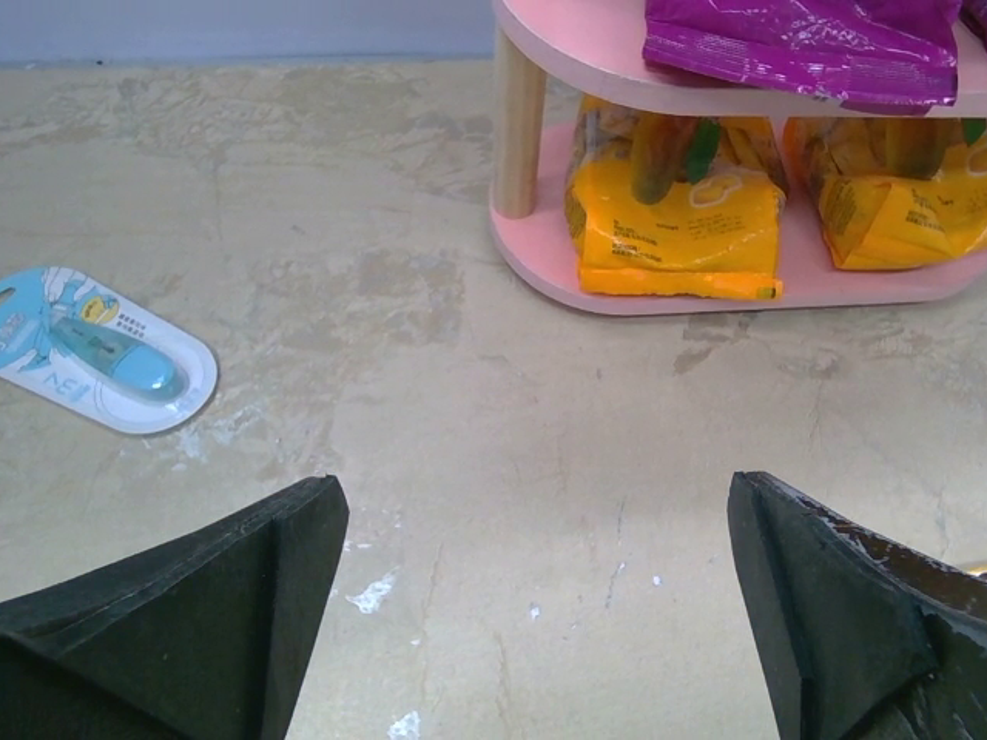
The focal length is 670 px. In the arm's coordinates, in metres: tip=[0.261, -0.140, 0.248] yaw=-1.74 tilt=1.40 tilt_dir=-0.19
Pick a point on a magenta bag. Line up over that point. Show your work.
Magenta bag: at (859, 53)
Where the gripper would land: (509, 663)
Offset right in the image ≈ 0.126 m
Offset up in the image ≈ 0.197 m
Image right, in the arm's axes = (cos(yaw), sin(yaw)) = (cos(-1.74), sin(-1.74)) = (-0.168, -0.986)
Image up, in the arm's axes = (-sin(yaw), cos(yaw)) = (0.986, -0.168)
Move = offset right * image right + offset up * image up = 0.126 * (-0.168, -0.986) + 0.197 * (0.986, -0.168) = (0.173, -0.157) m
New position = tip + move = (0.261, -0.140) + (0.173, -0.157) = (0.434, -0.297) m
Length of the move = sqrt(0.173^2 + (-0.157)^2) = 0.234 m
Lined up already (within 0.02 m)? 0.234 >= 0.02, so no
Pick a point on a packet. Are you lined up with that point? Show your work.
Packet: at (56, 335)
Where the gripper would land: (509, 663)
Offset right in the image ≈ -0.282 m
Offset up in the image ≈ 0.173 m
Image right, in the arm's axes = (cos(yaw), sin(yaw)) = (cos(-1.74), sin(-1.74)) = (-0.168, -0.986)
Image up, in the arm's axes = (-sin(yaw), cos(yaw)) = (0.986, -0.168)
Move = offset right * image right + offset up * image up = -0.282 * (-0.168, -0.986) + 0.173 * (0.986, -0.168) = (0.218, 0.249) m
New position = tip + move = (0.261, -0.140) + (0.218, 0.249) = (0.479, 0.109) m
Length of the move = sqrt(0.218^2 + 0.249^2) = 0.331 m
Lined up (within 0.02 m)? 0.331 >= 0.02, so no
